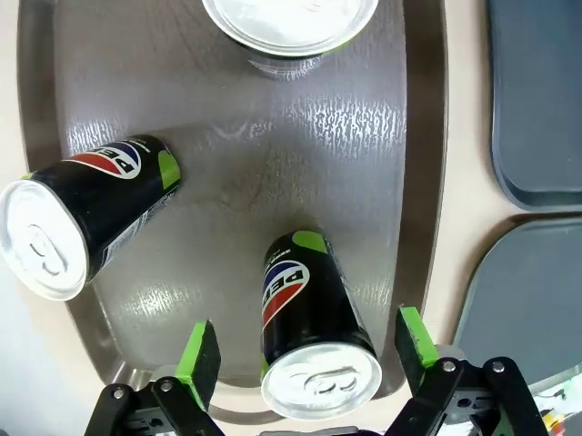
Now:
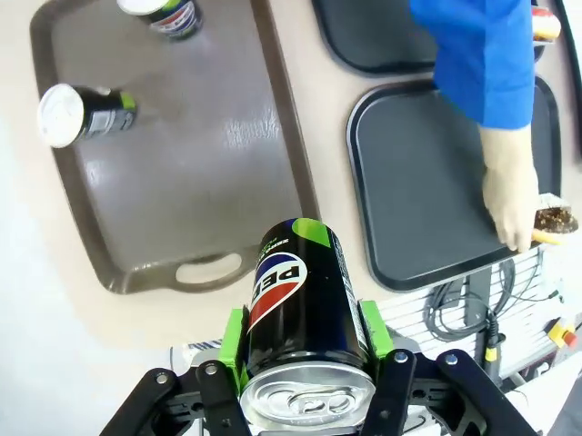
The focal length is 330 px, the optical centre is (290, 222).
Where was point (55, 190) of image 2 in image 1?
hidden
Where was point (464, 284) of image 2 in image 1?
hidden
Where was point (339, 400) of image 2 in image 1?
moved
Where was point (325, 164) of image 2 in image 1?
[429, 304]
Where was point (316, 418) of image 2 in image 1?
moved
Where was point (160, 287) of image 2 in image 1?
hidden
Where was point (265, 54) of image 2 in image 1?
[407, 145]
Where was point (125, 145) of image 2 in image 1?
[153, 227]
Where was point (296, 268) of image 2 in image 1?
moved
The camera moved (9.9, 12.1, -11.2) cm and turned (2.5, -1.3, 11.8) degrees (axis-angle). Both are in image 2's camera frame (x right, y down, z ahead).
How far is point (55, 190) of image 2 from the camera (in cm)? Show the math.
Same point in image 1: hidden, so can't triangulate
Depth ≈ 34.7 cm
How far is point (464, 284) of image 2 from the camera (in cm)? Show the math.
Same point in image 1: hidden, so can't triangulate
Depth ≈ 60.1 cm
